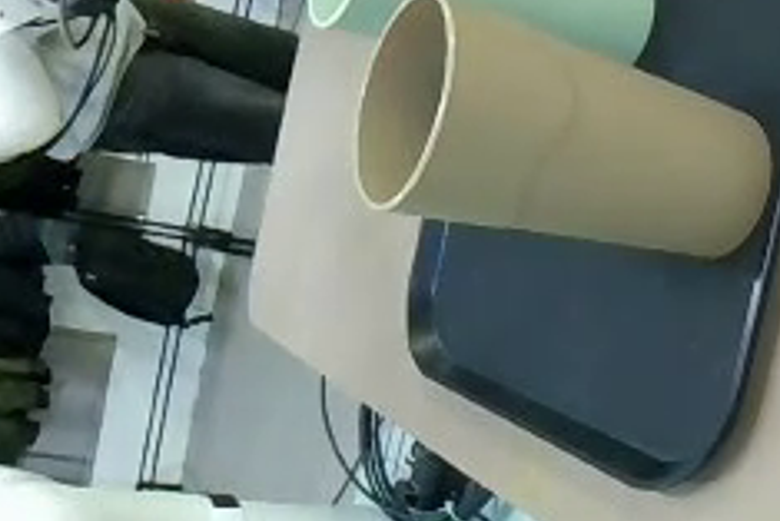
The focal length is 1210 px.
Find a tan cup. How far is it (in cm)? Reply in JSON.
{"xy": [492, 124], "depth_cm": 42.2}
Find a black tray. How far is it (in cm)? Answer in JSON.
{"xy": [602, 346], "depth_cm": 59.0}
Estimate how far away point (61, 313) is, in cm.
427.5
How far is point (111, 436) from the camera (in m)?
4.422
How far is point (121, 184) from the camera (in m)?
4.225
